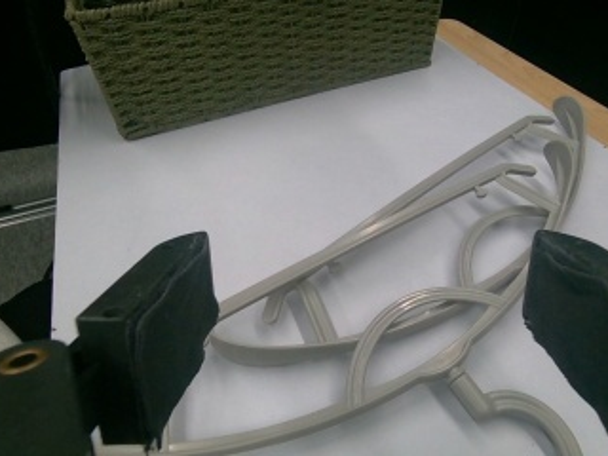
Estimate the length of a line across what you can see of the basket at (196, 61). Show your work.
Physical size ≈ 35.0 cm
Opposite edges: (94, 69), (411, 69)
Apparent size = 411 - 94 = 317 px
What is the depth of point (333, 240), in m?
0.325
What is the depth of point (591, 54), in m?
1.417
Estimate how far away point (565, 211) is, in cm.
33.1
